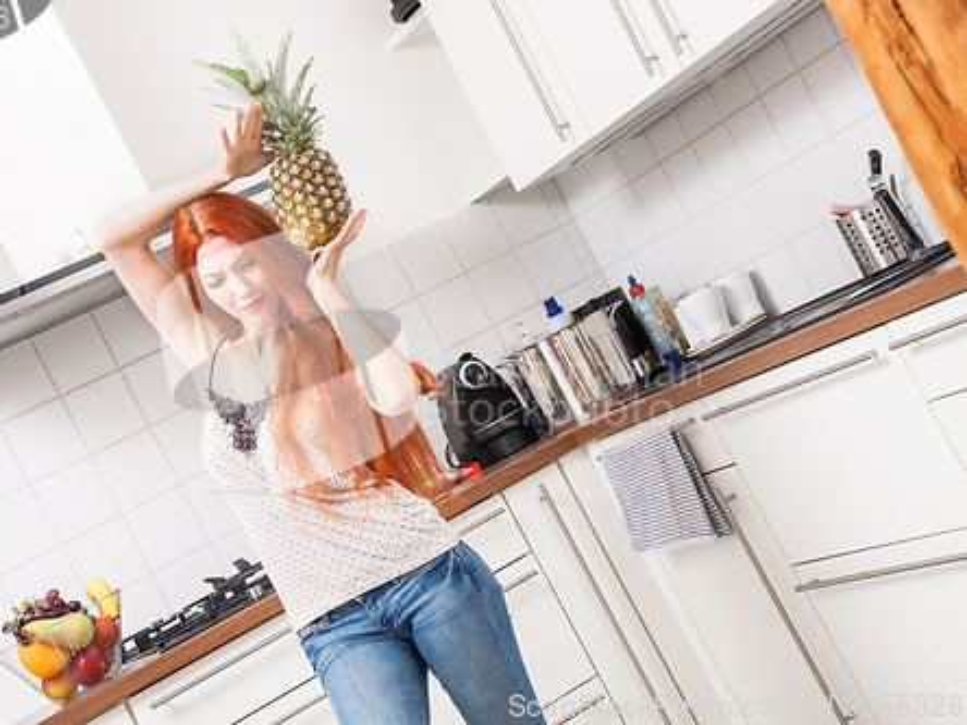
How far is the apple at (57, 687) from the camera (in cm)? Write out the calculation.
Opposite edges: (44, 694), (75, 678)
Physical span ≈ 7.4 cm
Span in the image = √((75 − 44)² + (694 − 678)²) = 35 px
Focal length ≈ 1220 px
Depth = focal length × physical span / span in the image = 1220 × 7.4 / 35 = 257.9 cm
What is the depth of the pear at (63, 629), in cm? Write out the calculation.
Opposite edges: (25, 635), (93, 620)
Physical span ≈ 15.0 cm
Span in the image = √((93 − 25)² + (635 − 620)²) = 70 px
Depth = focal length × physical span / span in the image = 1220 × 15.0 / 70 = 261.4 cm
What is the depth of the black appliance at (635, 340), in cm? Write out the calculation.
Opposite edges: (608, 291), (654, 379)
Physical span ≈ 27.4 cm
Span in the image = √((654 − 608)² + (379 − 291)²) = 99 px
Depth = focal length × physical span / span in the image = 1220 × 27.4 / 99 = 337.7 cm
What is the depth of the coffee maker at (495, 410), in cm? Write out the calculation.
Opposite edges: (469, 352), (469, 465)
Physical span ≈ 29.7 cm
Span in the image = 465 − 352 = 113 px
Depth = focal length × physical span / span in the image = 1220 × 29.7 / 113 = 320.7 cm
